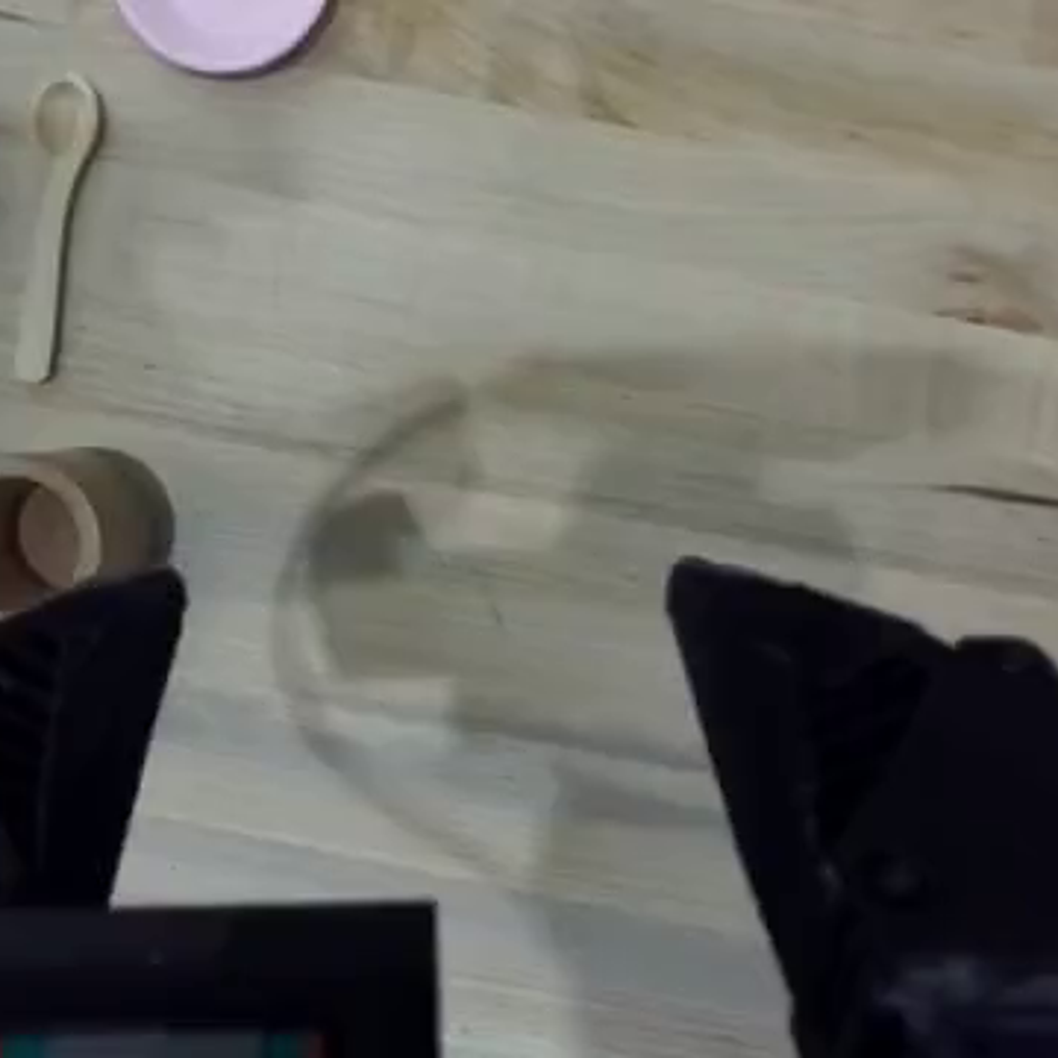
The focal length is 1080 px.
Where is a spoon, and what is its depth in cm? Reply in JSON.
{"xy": [51, 221], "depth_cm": 38.8}
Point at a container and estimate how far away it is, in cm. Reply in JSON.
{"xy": [45, 533], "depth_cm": 37.9}
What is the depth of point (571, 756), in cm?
39.8
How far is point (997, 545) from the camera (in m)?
0.39
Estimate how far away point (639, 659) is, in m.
0.39
